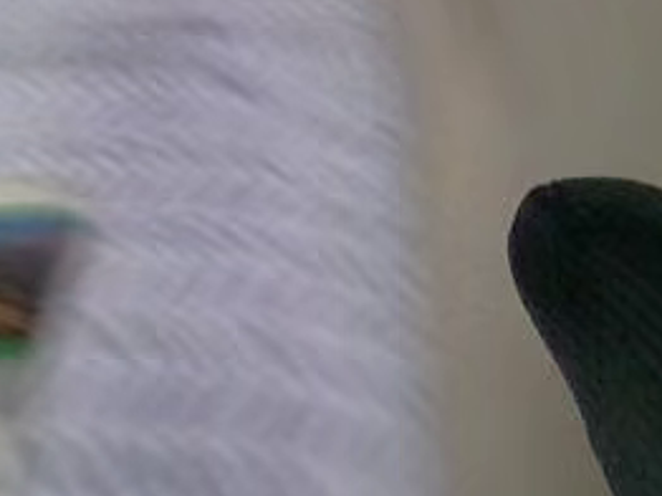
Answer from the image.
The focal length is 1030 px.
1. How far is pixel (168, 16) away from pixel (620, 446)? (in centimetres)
60.8 cm.
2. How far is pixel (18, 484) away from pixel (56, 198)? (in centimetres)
16.9 cm.
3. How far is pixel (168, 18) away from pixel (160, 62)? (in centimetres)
5.1 cm.
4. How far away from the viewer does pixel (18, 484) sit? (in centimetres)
40.6 cm.
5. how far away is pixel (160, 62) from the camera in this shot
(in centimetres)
62.2 cm.
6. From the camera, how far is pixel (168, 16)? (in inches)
26.1 in.
